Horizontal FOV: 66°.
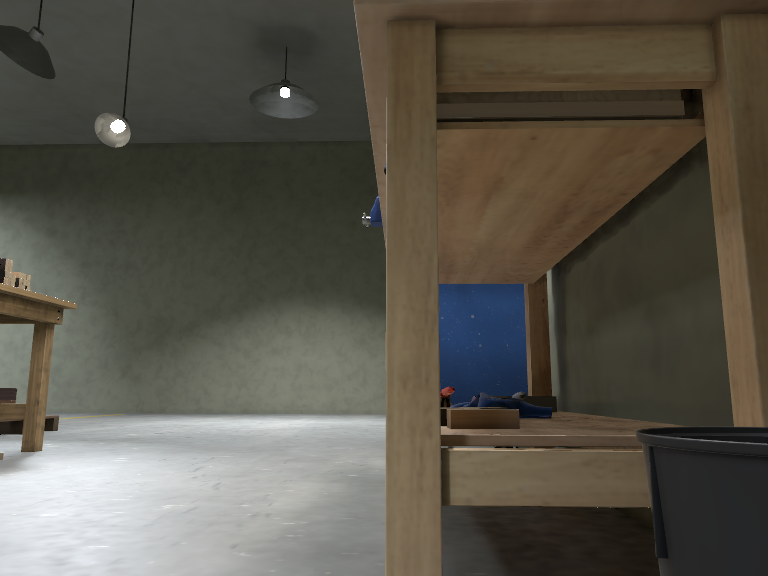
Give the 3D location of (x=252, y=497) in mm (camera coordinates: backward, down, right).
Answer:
(-1740, 612, -384)

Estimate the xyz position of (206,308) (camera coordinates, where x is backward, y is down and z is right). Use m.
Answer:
(-8.970, 0.309, -2.672)

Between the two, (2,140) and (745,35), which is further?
(2,140)

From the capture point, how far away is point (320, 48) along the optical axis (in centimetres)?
684.9

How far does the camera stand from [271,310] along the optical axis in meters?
8.93

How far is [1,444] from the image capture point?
3.46m

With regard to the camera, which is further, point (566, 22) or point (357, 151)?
point (357, 151)

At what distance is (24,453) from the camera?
2.96 metres

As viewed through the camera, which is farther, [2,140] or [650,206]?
[2,140]

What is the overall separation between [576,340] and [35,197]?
31.994 feet

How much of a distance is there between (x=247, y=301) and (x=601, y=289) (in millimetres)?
7750

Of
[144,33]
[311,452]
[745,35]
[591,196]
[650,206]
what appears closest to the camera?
[745,35]

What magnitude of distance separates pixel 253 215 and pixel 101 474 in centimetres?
727.9

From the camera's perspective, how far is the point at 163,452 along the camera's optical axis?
3.03 m

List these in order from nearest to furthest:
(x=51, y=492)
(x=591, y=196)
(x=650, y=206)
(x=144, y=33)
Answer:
(x=591, y=196) → (x=650, y=206) → (x=51, y=492) → (x=144, y=33)

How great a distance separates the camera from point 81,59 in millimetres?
7091

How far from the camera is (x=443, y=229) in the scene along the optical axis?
4.743ft

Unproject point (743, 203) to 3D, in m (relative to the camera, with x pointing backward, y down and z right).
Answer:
(-0.791, -0.112, 0.477)

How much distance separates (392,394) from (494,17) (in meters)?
0.55

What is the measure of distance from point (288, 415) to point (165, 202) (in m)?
3.92

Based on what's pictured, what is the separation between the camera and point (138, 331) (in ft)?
29.35

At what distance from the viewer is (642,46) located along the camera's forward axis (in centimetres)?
85.9

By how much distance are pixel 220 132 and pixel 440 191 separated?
859.4 centimetres
